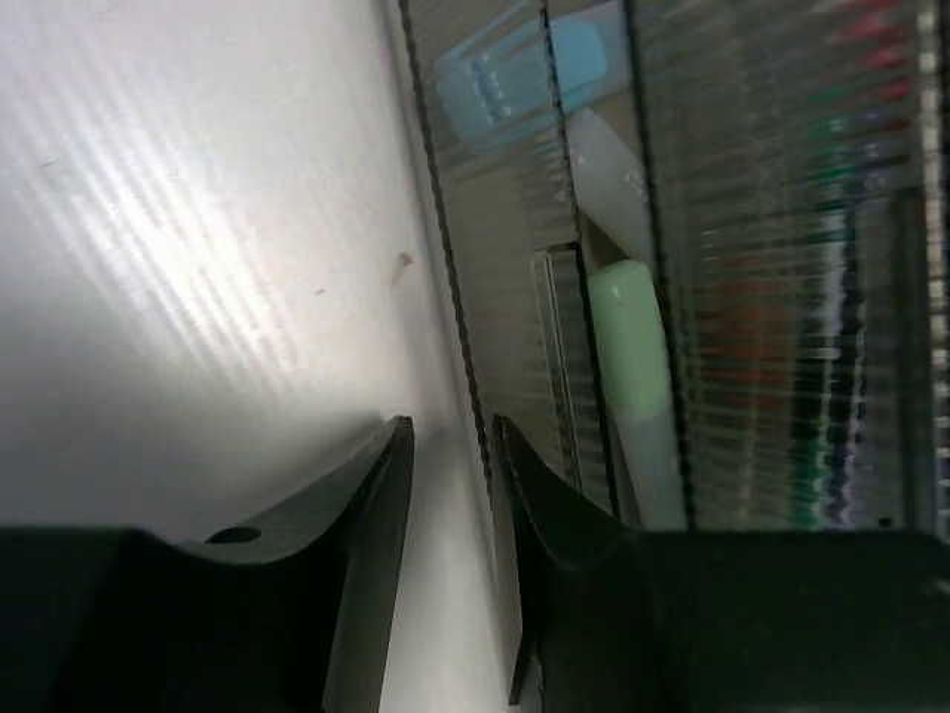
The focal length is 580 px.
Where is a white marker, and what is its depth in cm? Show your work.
Pixel: (609, 164)
Edge pixels: (598, 114), (620, 250)
Size in pixels = sqrt((620 - 598)**2 + (250 - 114)**2) = 138 px
Real size ~ 2.7 cm
Depth = focal length * real size / size in pixels = 580 * 2.7 / 138 = 11.3 cm
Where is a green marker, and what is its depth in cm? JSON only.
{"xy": [631, 386], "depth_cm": 12.2}
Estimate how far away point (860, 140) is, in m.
0.084
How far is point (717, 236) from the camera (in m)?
0.108
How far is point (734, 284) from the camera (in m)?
0.108
